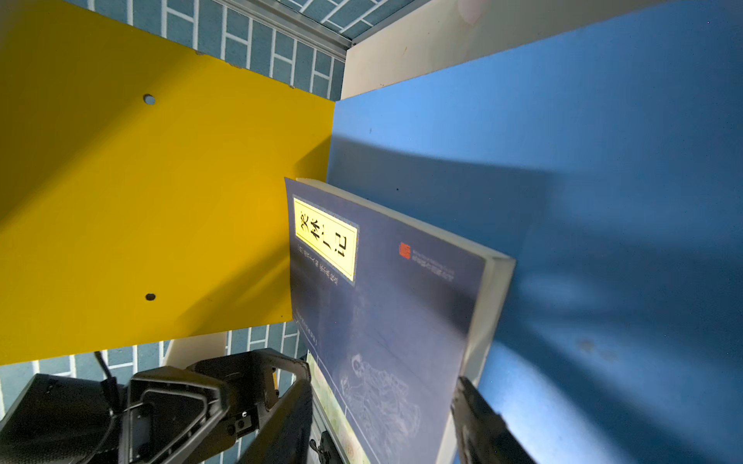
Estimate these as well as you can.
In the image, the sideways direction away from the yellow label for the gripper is right.
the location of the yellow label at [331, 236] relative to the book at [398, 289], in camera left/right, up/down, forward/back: 0.040 m to the left, 0.024 m up and 0.054 m forward
